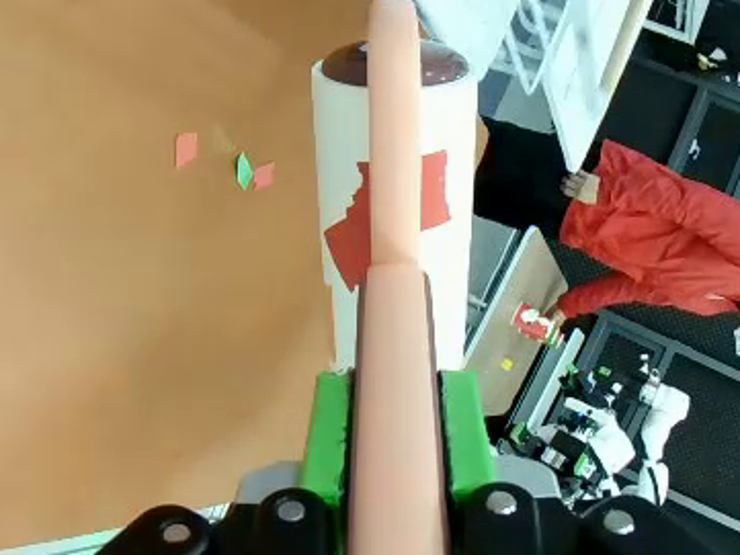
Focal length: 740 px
Need the farther of the point at (x=531, y=291) and the point at (x=353, y=467) from the camera. Answer: the point at (x=531, y=291)
What's the camera's distance to the point at (x=363, y=541)? Answer: roughly 0.105 metres
Now determine: the point at (x=193, y=203) or the point at (x=367, y=160), which is farther from the camera? Answer: the point at (x=193, y=203)
What's the depth to the point at (x=244, y=533)? Answer: roughly 0.105 metres
Has the point at (x=695, y=418) got more than 9 metres of space between it and the camera? True or false? Answer: false
distance the point at (x=531, y=291) and the point at (x=363, y=541) Answer: roughly 2.256 metres
how far between the point at (x=367, y=160) and the point at (x=193, y=203) Answer: roughly 0.427 metres
